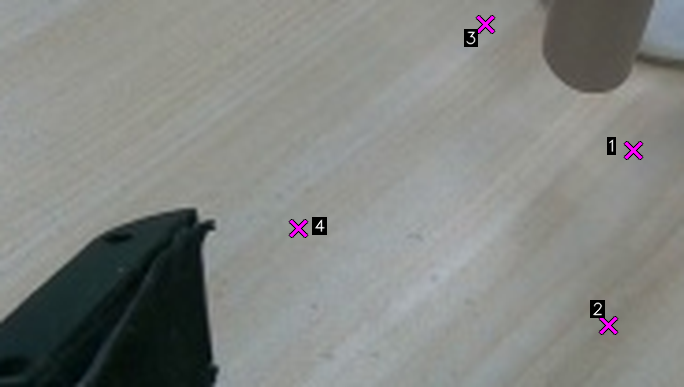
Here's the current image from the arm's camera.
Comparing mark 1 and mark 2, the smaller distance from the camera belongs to mark 2.
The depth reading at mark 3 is 192 mm.
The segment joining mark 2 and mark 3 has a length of 82 mm.
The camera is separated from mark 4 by 162 mm.
